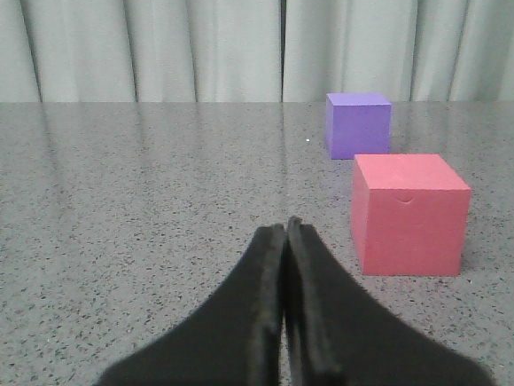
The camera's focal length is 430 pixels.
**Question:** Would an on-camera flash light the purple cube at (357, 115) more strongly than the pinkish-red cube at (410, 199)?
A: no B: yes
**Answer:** A

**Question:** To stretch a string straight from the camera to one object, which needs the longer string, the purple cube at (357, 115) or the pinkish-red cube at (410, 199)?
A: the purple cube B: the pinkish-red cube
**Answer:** A

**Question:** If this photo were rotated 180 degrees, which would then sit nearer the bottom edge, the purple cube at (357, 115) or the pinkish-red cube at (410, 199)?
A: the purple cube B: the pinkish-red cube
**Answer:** A

